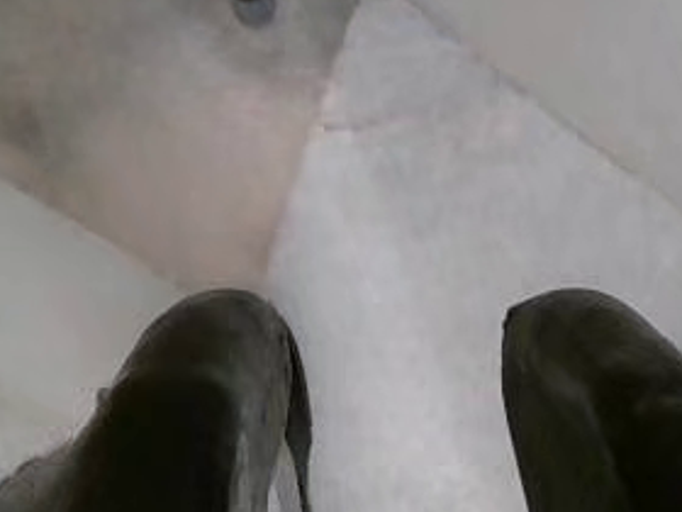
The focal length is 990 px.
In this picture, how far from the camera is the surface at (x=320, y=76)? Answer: Around 0.633 meters.
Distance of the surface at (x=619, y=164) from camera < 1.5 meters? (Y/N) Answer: Y
